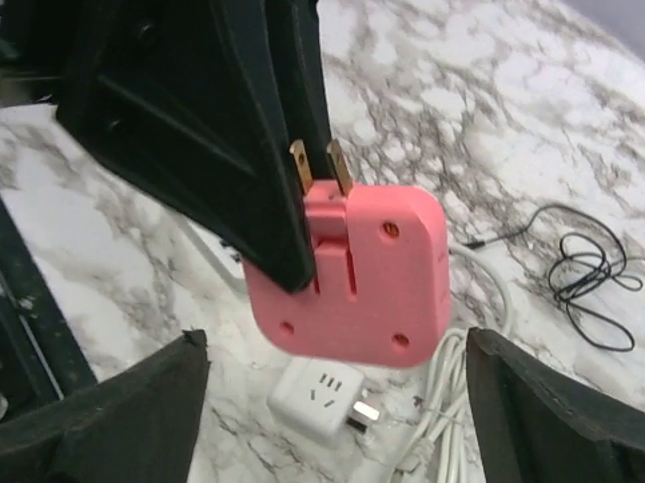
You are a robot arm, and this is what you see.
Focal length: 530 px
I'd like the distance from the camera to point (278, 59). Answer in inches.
6.1
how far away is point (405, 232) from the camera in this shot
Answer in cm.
14.0
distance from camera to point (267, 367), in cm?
44.9
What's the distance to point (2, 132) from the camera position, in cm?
58.8
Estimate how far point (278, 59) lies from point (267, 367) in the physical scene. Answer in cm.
33.7
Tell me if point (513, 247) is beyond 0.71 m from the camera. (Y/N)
N
